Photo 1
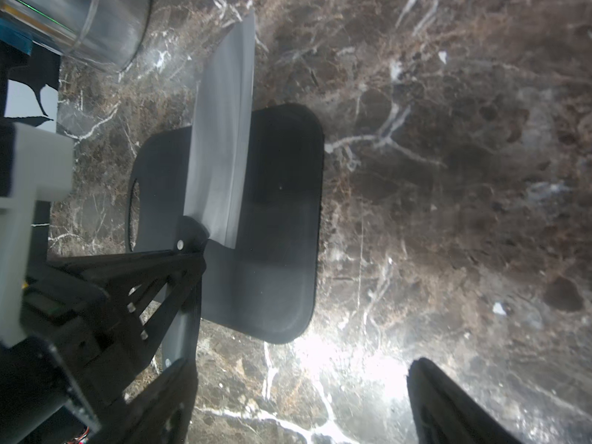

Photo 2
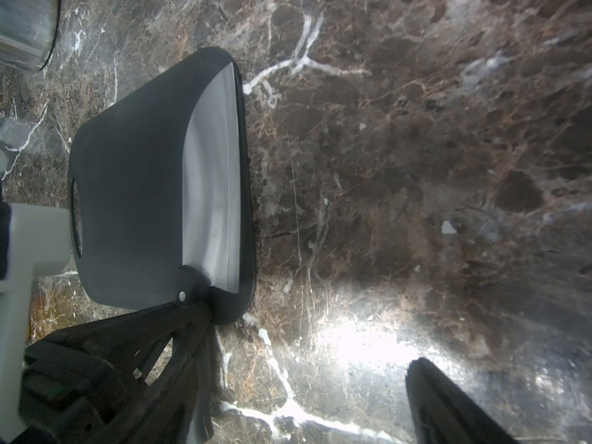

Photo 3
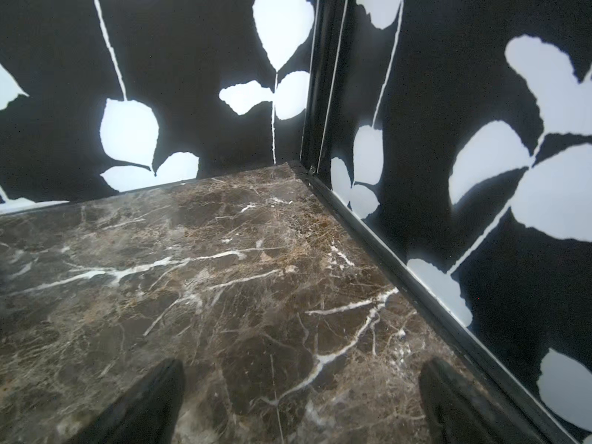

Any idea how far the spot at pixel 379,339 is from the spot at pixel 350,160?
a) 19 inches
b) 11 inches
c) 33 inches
b
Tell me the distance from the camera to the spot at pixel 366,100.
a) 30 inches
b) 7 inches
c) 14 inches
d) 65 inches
c
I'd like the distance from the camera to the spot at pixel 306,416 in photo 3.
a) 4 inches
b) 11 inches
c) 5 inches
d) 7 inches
d
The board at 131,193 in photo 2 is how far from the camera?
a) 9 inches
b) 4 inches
a
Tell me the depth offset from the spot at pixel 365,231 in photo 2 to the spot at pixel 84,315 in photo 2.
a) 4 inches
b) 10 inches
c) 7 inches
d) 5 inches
c
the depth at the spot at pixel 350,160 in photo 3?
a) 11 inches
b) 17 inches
b
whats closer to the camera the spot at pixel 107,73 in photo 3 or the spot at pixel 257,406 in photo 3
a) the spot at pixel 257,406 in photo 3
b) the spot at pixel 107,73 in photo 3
a
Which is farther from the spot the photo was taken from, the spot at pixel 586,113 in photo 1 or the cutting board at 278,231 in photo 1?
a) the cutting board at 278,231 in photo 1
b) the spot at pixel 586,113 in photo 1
a
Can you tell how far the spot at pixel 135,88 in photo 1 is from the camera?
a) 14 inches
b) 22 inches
a
